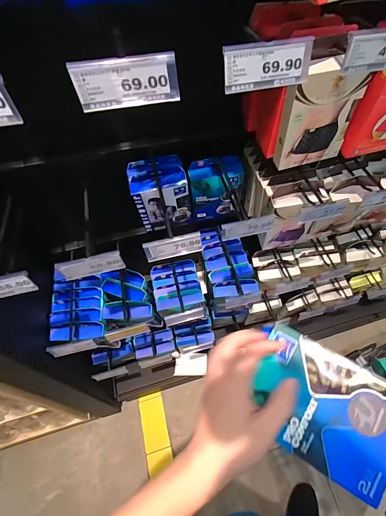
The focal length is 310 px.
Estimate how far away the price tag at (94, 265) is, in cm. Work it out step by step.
Edge pixels: (55, 274), (121, 258)
Physical size ≈ 11.6 cm
Size in pixels = √((121 - 55)² + (274 - 258)²) = 68 px
Distance from the camera = focal length × physical size / size in pixels = 310 × 11.6 / 68 = 52.9 cm
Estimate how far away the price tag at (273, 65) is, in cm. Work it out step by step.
Edge pixels: (224, 69), (310, 59)
Physical size ≈ 9.8 cm
Size in pixels = √((310 - 224)² + (69 - 59)²) = 87 px
Distance from the camera = focal length × physical size / size in pixels = 310 × 9.8 / 87 = 34.9 cm
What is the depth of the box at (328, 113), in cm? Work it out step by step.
Edge pixels: (337, 56), (286, 169)
Physical size ≈ 21.7 cm
Size in pixels = √((337 - 286)² + (169 - 56)²) = 124 px
Distance from the camera = focal length × physical size / size in pixels = 310 × 21.7 / 124 = 54.2 cm
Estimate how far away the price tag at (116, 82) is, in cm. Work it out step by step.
Edge pixels: (74, 88), (177, 75)
Physical size ≈ 10.6 cm
Size in pixels = √((177 - 74)² + (88 - 75)²) = 104 px
Distance from the camera = focal length × physical size / size in pixels = 310 × 10.6 / 104 = 31.6 cm
